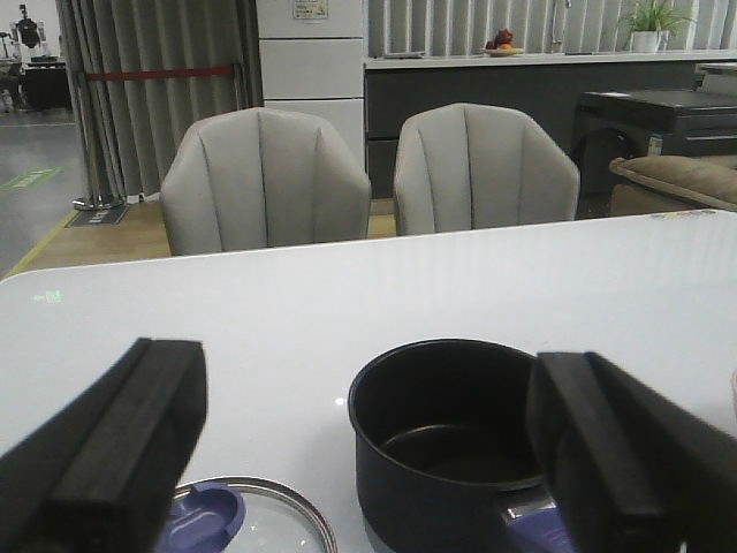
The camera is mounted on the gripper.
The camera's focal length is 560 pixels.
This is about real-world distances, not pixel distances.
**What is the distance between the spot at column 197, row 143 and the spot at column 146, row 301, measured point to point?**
0.68 m

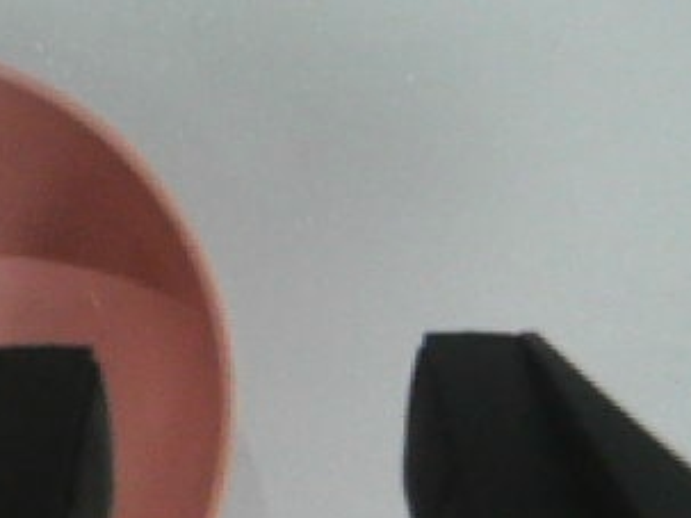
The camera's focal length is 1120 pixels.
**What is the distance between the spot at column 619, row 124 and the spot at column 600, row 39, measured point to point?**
0.02 m

